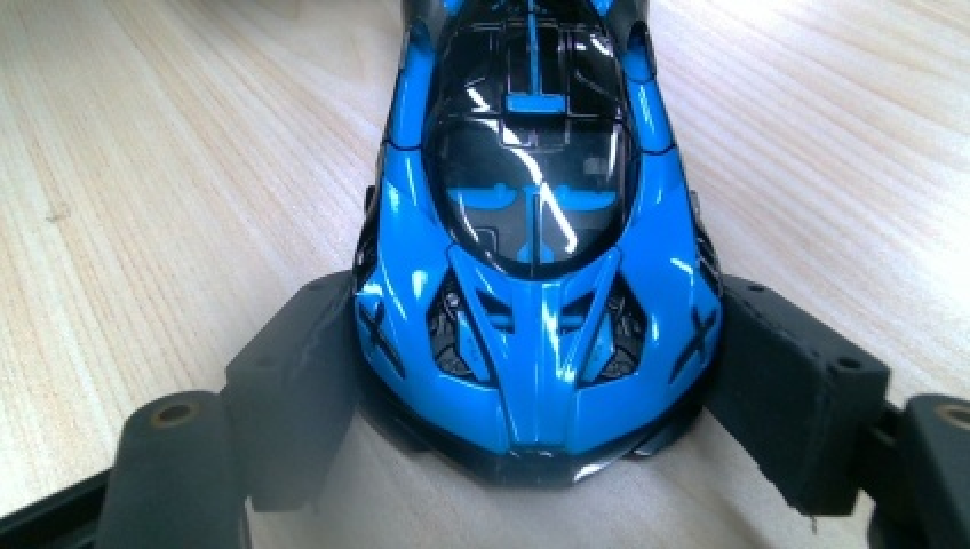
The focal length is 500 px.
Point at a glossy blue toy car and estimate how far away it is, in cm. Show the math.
Location: (536, 277)
Edge pixels: (360, 241), (708, 241)
Span in the image = 708 - 360 = 348 px
True span ~ 5.7 cm
Distance = focal length * true span / span in the image = 500 * 5.7 / 348 = 8.2 cm
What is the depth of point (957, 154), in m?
0.136
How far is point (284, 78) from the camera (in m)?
0.154
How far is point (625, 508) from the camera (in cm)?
9.3
